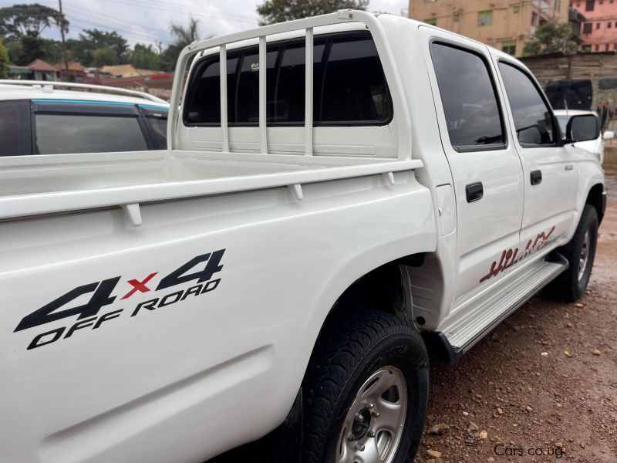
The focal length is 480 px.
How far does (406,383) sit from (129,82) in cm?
3821

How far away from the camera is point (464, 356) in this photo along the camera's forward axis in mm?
3488

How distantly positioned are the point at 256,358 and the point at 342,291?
1.29ft

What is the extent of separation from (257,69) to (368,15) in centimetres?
90

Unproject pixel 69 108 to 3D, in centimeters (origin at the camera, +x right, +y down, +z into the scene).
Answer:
(-215, -110, 429)

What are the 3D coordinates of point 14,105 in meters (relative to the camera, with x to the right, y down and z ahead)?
(-2.48, -1.06, 4.03)

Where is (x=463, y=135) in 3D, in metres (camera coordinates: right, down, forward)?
(0.83, -0.51, 2.54)

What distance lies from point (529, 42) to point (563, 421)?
132 ft

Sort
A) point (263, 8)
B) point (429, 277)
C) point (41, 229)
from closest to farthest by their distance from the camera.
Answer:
point (41, 229) < point (429, 277) < point (263, 8)

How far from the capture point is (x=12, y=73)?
1585 inches

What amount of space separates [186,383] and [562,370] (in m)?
2.94

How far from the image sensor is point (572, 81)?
46.9ft

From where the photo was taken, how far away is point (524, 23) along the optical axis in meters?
38.2

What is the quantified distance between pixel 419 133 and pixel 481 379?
1885 mm

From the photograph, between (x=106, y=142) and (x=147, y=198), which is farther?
(x=106, y=142)

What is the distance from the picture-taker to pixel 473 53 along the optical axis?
2742 mm

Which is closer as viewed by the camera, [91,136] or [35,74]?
[91,136]

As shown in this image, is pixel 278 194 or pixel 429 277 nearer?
pixel 278 194

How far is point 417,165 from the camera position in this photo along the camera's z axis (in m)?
2.04

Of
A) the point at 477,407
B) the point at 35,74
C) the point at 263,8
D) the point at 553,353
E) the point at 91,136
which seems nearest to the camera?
the point at 477,407

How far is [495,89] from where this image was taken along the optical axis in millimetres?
2893

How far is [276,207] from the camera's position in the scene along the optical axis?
4.84 feet

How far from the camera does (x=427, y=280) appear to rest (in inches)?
89.7
